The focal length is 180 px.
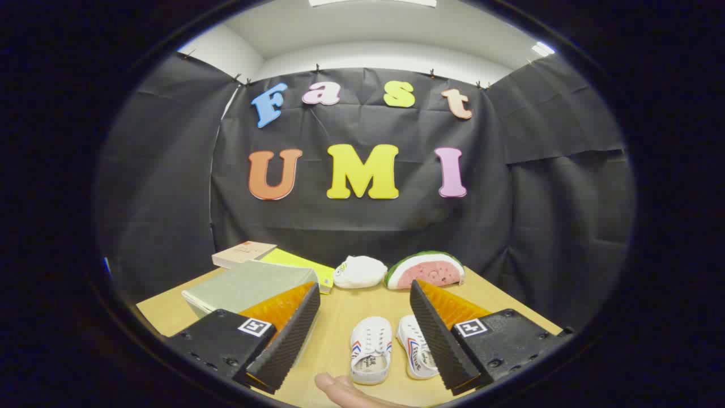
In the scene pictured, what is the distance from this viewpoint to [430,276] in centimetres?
55.7

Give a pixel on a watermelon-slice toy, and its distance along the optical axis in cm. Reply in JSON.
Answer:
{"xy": [426, 269], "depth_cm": 55.8}

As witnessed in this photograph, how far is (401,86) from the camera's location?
0.873 meters

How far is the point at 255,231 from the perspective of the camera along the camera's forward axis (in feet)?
2.735

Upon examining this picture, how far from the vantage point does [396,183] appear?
34.84 inches

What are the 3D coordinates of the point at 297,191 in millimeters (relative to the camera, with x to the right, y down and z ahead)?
(-351, -101, 863)

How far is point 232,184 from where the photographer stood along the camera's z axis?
32.18 inches

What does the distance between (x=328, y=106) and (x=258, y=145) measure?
0.472 m

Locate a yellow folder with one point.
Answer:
[303,264]

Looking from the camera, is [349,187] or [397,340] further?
[349,187]

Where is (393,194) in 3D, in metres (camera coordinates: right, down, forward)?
(0.123, -0.083, 0.881)

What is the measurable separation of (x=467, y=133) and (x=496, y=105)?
16.17 inches

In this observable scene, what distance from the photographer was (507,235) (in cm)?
85.7

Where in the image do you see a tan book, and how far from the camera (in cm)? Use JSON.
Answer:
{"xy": [243, 253], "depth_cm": 51.9}

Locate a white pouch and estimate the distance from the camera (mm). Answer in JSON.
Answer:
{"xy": [360, 271], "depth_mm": 572}

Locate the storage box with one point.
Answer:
[247,286]

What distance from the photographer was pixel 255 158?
33.26 inches

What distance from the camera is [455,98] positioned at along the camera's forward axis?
0.861 meters

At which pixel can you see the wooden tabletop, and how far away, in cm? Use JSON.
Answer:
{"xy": [339, 328], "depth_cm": 35.0}

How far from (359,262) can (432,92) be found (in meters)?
1.197

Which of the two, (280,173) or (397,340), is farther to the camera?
(280,173)

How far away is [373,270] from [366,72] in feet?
4.242
